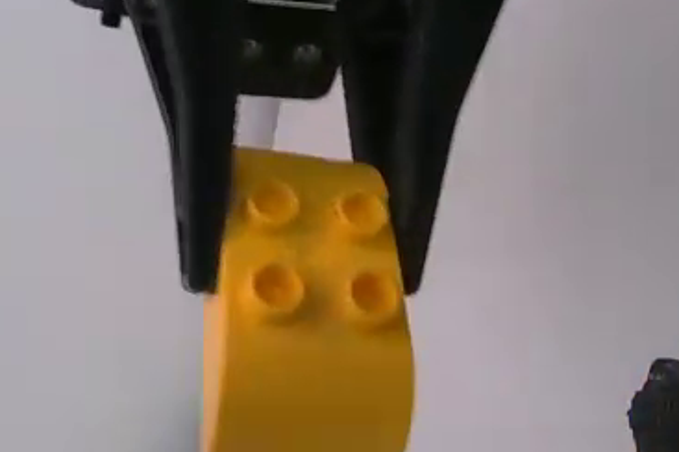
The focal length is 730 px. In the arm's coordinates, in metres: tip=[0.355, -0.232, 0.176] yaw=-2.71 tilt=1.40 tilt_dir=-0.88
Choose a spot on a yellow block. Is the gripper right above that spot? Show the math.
Yellow block: at (309, 367)
Going straight down, the gripper lands at: (404, 434)
Gap right in the picture ≈ -0.004 m
Gap up in the picture ≈ 0.008 m
Picture right, in the arm's axes = (cos(yaw), sin(yaw)) = (cos(-2.71), sin(-2.71)) = (-0.908, -0.418)
Picture up, in the arm's axes = (-sin(yaw), cos(yaw)) = (0.418, -0.908)
Move = gap right × picture right + gap up × picture up = -0.004 × (-0.908, -0.418) + 0.008 × (0.418, -0.908) = (0.007, -0.006) m
New position = tip + move = (0.355, -0.232) + (0.007, -0.006) = (0.362, -0.238) m
Length of the move = √(0.007² + (-0.006)²) = 0.009 m
Lined up (within 0.02 m)? 0.009 < 0.02, so yes
